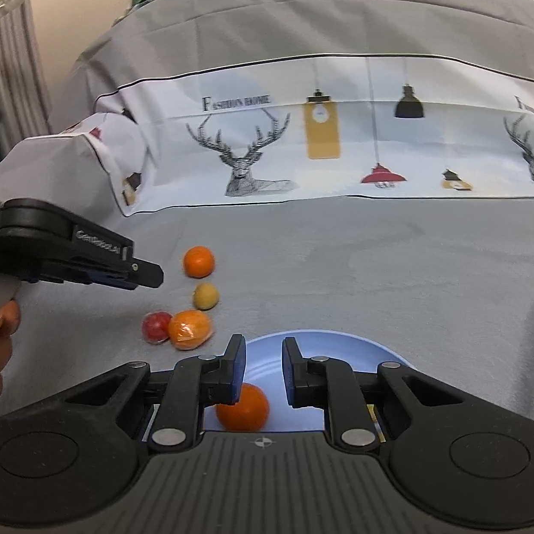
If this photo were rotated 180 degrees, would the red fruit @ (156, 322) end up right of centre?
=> yes
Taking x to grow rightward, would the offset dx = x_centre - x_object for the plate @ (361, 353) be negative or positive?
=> negative
